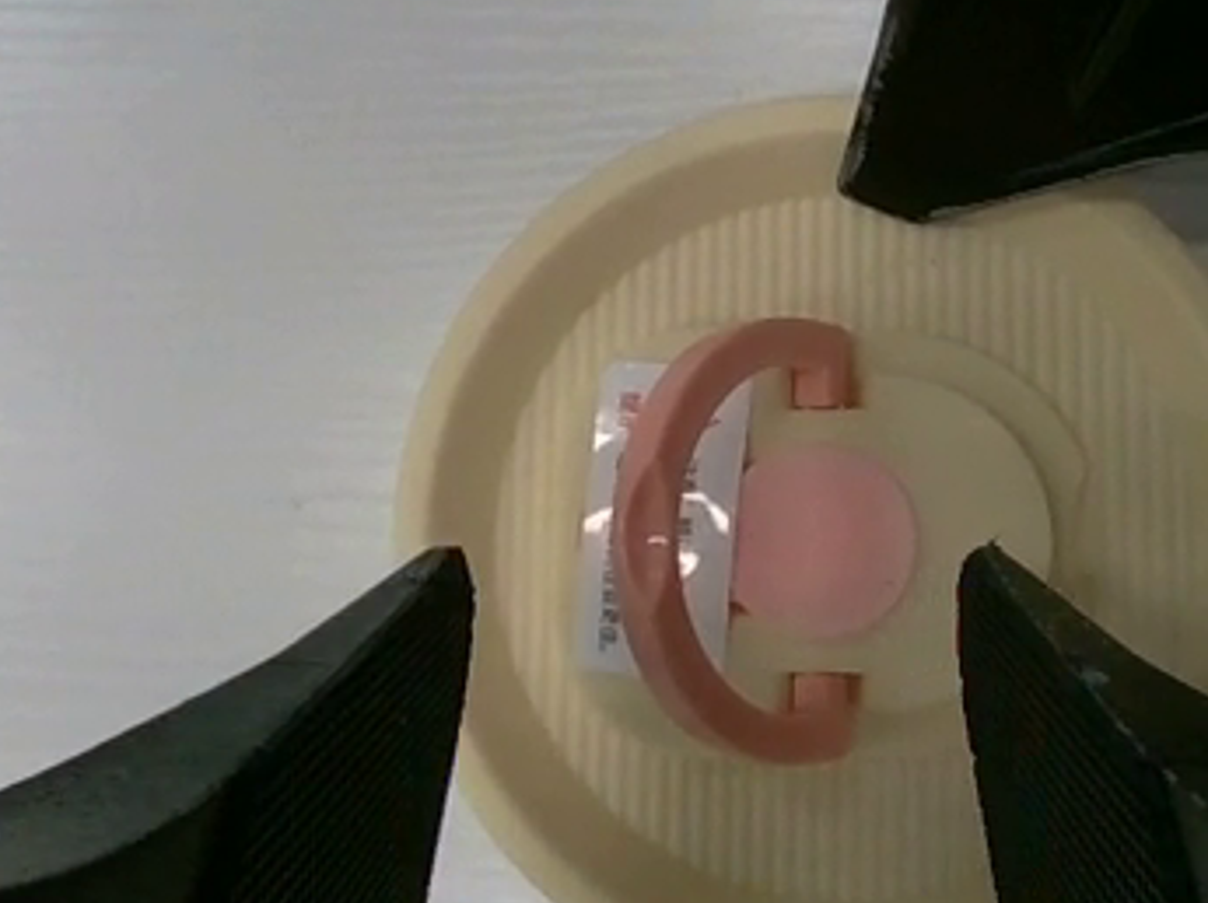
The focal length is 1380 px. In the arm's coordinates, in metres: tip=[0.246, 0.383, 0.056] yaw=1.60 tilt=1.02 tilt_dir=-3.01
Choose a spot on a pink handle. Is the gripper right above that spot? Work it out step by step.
Pink handle: pixel (814, 733)
Spot straight below the gripper: (732, 589)
Offset right in the image ~ 0.009 m
Offset up in the image ~ -0.017 m
Image right, in the arm's axes = (cos(yaw), sin(yaw)) = (cos(1.60), sin(1.60)) = (-0.029, 1.000)
Image up, in the arm's axes = (-sin(yaw), cos(yaw)) = (-1.000, -0.029)
Move = offset right * image right + offset up * image up = 0.009 * (-0.029, 1.000) + (-0.017) * (-1.000, -0.029) = (0.017, 0.009) m
New position = tip + move = (0.246, 0.383) + (0.017, 0.009) = (0.263, 0.392) m
Length of the move = sqrt(0.017**2 + 0.009**2) = 0.019 m
Lined up (within 0.02 m)? 0.019 < 0.02, so yes
